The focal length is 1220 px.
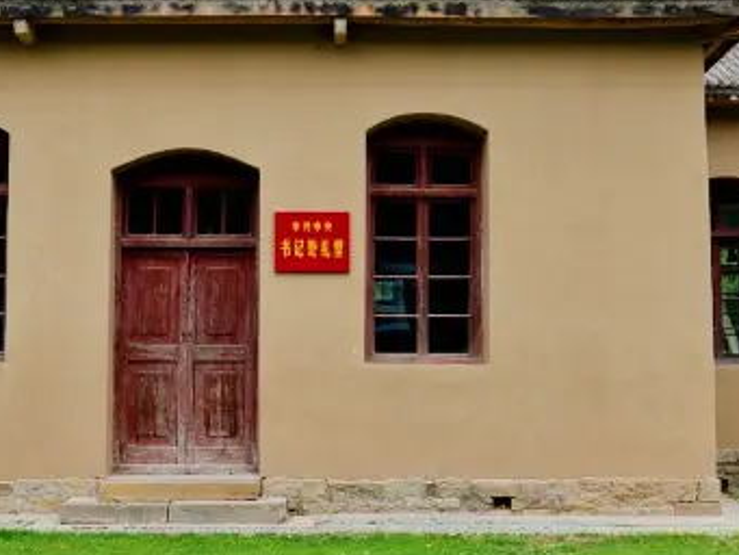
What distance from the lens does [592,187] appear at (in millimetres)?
9986

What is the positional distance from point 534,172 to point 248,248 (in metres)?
2.39

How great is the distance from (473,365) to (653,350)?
142 cm

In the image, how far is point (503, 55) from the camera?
32.6ft

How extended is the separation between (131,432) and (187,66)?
302 centimetres

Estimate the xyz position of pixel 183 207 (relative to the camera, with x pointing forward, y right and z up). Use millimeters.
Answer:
(10015, -1556, 589)

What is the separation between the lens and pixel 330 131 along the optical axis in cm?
976

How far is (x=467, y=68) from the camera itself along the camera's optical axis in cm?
990

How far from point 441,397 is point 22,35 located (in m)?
4.37

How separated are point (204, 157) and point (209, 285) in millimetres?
1059

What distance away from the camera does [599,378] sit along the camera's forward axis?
390 inches

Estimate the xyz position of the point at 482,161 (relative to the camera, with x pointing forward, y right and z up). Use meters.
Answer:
(10.07, 0.91, 0.96)

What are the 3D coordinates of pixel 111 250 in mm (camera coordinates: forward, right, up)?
(9613, -2074, 218)

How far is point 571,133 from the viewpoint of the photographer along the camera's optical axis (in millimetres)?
9987

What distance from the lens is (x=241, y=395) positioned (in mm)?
9966

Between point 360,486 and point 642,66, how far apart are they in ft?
13.3

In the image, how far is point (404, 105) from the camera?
984cm

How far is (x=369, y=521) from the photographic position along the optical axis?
927 cm
